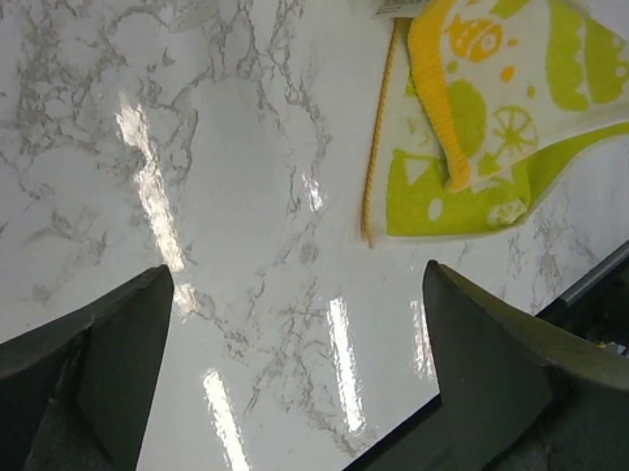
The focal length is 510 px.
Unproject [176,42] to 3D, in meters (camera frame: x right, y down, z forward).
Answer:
(-0.057, -0.080, 0.207)

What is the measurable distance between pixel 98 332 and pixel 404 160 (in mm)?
238

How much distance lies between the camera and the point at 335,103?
26.6 centimetres

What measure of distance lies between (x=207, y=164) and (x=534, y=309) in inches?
14.00

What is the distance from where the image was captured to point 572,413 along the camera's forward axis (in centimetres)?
7.1

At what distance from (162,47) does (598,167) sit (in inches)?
16.58

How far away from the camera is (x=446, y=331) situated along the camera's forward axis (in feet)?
0.428

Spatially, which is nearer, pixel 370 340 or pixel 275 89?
pixel 275 89

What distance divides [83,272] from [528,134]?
28.4 cm

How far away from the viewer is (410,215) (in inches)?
12.73

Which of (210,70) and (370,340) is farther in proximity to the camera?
(370,340)

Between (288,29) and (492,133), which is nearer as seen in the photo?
(288,29)

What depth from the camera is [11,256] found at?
19.1 centimetres

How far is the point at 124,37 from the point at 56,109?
0.127 feet

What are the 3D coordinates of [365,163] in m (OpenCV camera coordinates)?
(0.029, -0.041, 0.291)

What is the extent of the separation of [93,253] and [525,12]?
255mm

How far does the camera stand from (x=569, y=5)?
0.301 metres

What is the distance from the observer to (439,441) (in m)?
0.414

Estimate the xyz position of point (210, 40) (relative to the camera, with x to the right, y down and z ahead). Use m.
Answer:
(-0.045, -0.084, 0.215)

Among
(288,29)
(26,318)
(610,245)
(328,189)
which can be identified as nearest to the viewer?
(26,318)

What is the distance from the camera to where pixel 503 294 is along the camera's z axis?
0.426 metres

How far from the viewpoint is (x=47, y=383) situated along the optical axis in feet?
0.254

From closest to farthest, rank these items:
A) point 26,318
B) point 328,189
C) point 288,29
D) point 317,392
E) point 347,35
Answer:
point 26,318 → point 288,29 → point 347,35 → point 328,189 → point 317,392
